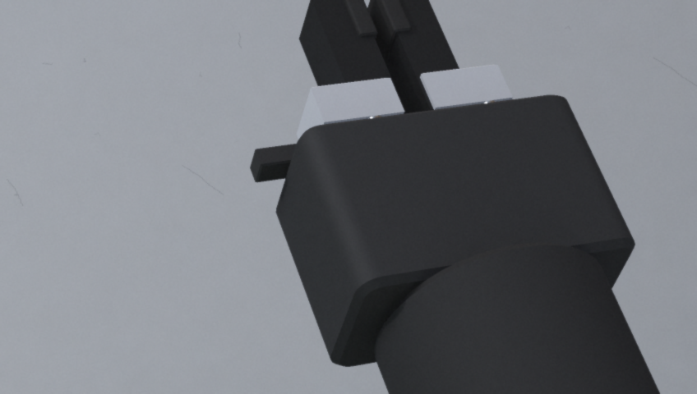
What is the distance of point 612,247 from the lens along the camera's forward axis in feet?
1.819

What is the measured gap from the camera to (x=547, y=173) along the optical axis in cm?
56.3

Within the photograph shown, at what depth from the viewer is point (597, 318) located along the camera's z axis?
1.728ft

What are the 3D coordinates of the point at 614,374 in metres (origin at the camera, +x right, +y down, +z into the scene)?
(0.065, 0.043, 0.516)

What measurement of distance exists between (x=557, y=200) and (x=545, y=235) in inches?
0.51

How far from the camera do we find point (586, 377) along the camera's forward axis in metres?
0.512

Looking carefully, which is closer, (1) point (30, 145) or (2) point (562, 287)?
(2) point (562, 287)

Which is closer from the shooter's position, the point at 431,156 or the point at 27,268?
the point at 431,156

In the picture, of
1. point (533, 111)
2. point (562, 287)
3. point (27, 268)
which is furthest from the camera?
point (27, 268)

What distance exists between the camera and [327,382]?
1607 millimetres

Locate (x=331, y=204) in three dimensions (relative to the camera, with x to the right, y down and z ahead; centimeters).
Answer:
(-0.4, 0.2, 54.4)

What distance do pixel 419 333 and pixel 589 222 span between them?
60 millimetres

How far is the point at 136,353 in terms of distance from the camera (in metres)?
1.615

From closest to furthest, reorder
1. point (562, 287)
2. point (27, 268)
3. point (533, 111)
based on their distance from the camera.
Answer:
point (562, 287)
point (533, 111)
point (27, 268)

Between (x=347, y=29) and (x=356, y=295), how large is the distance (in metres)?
0.095

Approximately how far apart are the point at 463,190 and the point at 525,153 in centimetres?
2.3

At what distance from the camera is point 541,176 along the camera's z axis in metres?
0.562

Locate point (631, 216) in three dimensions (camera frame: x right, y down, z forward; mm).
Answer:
(222, 15, 1661)

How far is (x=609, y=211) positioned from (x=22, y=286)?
1125 mm

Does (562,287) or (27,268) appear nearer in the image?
(562,287)

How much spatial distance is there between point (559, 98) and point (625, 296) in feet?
3.512

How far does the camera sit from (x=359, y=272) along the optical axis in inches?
20.98

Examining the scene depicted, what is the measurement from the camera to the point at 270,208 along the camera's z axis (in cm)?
166.2
